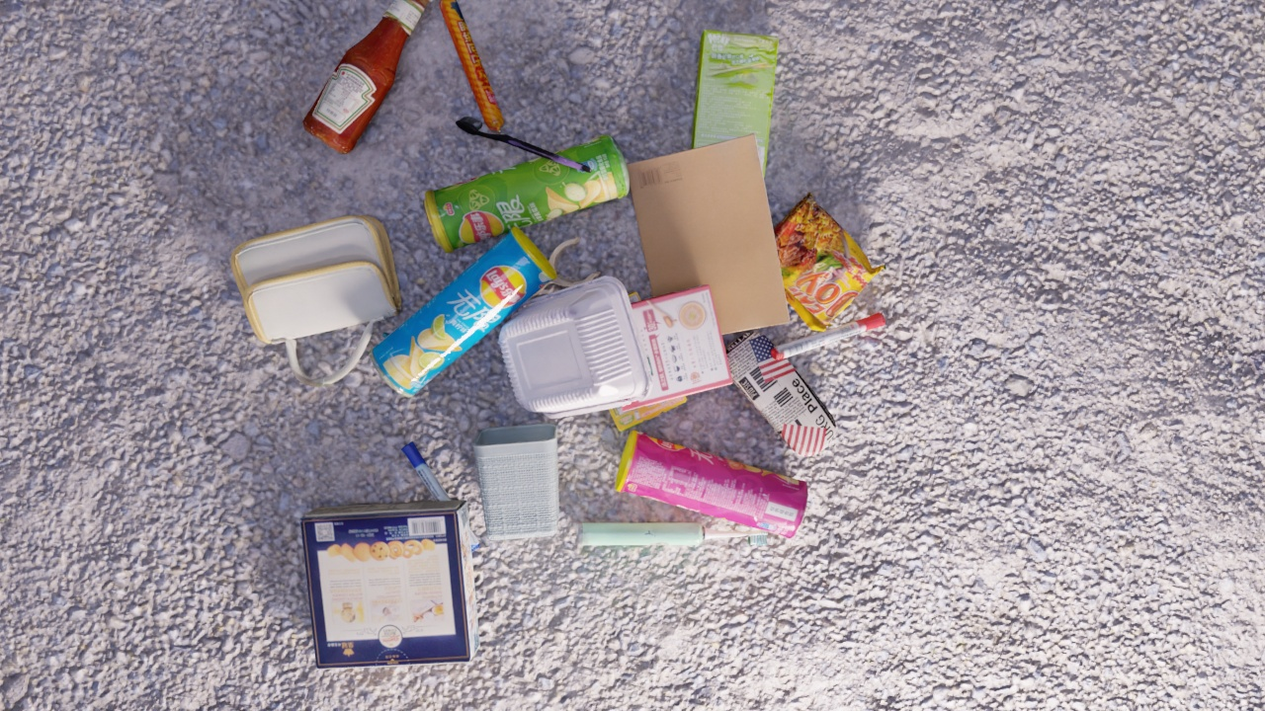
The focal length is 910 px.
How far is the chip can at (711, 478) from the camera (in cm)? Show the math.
Edge pixels: (621, 458), (805, 508)
Real size parallel to the image plane ≈ 21.7 cm
Size in the image = √((805 − 621)² + (508 − 458)²) = 191 px
Distance = focal length × real size ÷ size in the image = 910 × 21.7 ÷ 191 = 103.4 cm
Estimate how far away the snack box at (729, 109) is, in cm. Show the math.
Edge pixels: (776, 37), (763, 172)
Real size parallel to the image plane ≈ 15.3 cm
Size in the image = √((776 − 763)² + (172 − 37)²) = 136 px
Distance = focal length × real size ÷ size in the image = 910 × 15.3 ÷ 136 = 102.4 cm
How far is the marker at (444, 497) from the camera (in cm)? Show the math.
Edge pixels: (406, 444), (477, 549)
Real size parallel to the image plane ≈ 14.6 cm
Size in the image = √((477 − 406)² + (549 − 444)²) = 127 px
Distance = focal length × real size ÷ size in the image = 910 × 14.6 ÷ 127 = 104.6 cm
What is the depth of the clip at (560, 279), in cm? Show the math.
Edge pixels: (534, 295), (600, 273)
Real size parallel to the image plane ≈ 7.8 cm
Size in the image = √((600 − 534)² + (295 − 273)²) = 70 px
Distance = focal length × real size ÷ size in the image = 910 × 7.8 ÷ 70 = 101.4 cm
